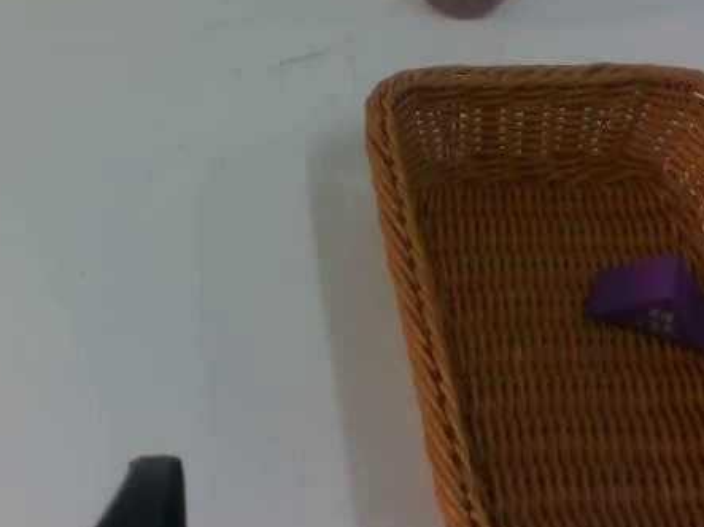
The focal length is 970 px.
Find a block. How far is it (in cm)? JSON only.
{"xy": [653, 297], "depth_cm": 47.0}
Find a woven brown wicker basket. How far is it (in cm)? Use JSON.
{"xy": [526, 178], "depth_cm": 55.8}
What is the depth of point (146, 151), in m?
0.584
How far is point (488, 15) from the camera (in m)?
0.675
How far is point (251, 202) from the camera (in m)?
0.556
